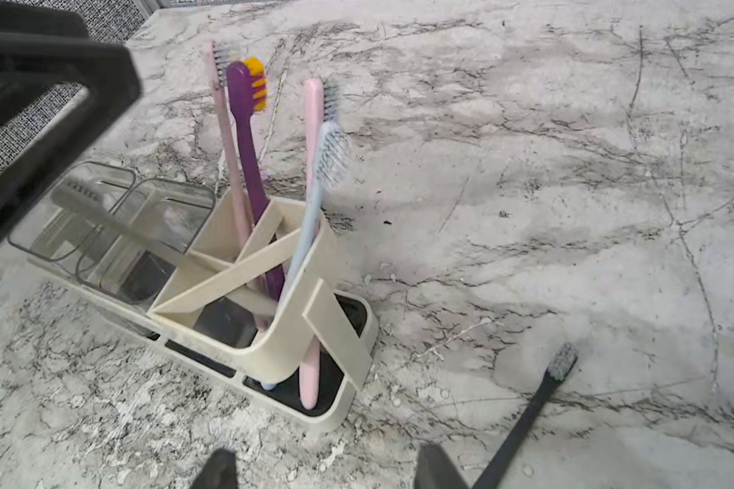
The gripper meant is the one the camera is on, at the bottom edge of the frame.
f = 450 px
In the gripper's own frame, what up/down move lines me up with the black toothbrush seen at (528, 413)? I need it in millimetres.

The gripper's vertical error to the black toothbrush seen at (528, 413), expressed in its own frame, is 114 mm down.

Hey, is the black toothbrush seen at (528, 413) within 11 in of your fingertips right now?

Yes.

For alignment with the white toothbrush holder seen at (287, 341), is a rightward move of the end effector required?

No.

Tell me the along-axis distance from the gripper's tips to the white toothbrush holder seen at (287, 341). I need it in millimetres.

About 99 mm along the axis.

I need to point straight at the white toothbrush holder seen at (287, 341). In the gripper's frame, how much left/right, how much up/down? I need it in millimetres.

The gripper should go 19 mm left and 51 mm down.

